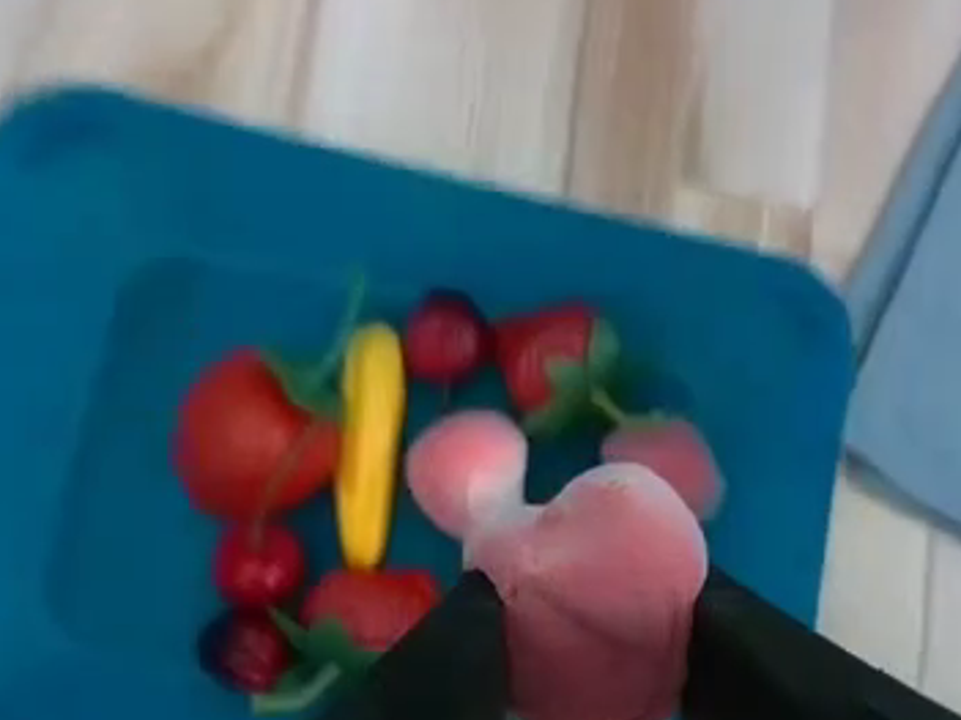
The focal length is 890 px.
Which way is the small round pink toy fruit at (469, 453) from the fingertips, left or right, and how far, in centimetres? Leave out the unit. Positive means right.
-1.9

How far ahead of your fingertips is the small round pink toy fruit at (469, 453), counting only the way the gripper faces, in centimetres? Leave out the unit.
10.3

